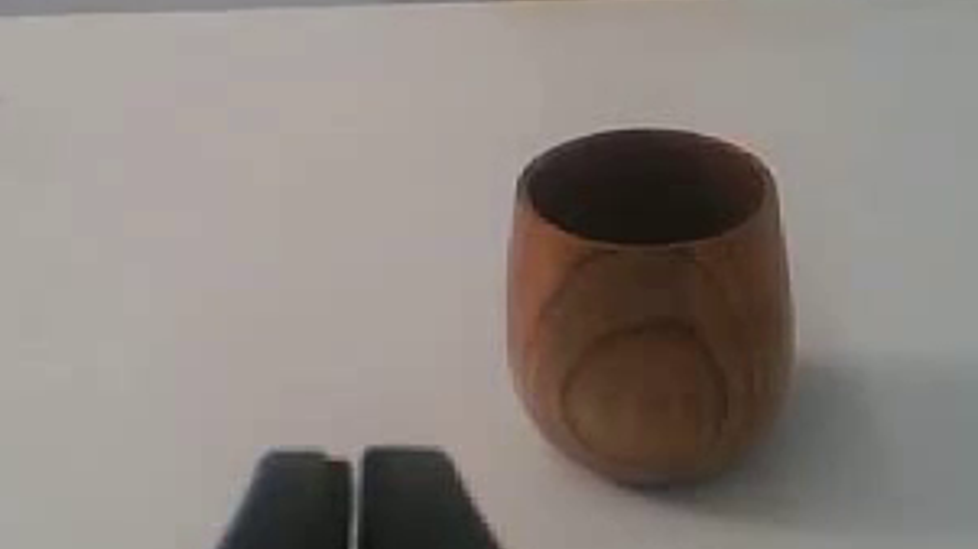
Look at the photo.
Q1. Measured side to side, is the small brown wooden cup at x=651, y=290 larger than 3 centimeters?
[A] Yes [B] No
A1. [A] Yes

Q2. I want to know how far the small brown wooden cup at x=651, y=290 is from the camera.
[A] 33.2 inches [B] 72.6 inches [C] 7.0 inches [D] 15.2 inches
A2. [D] 15.2 inches

